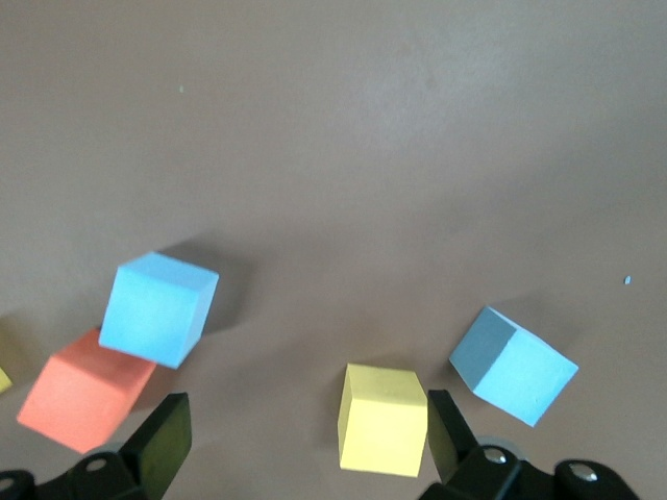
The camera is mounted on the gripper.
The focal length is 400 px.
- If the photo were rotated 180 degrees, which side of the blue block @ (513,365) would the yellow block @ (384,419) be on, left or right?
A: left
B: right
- B
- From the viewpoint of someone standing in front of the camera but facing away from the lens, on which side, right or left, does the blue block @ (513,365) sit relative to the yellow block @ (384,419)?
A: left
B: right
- B
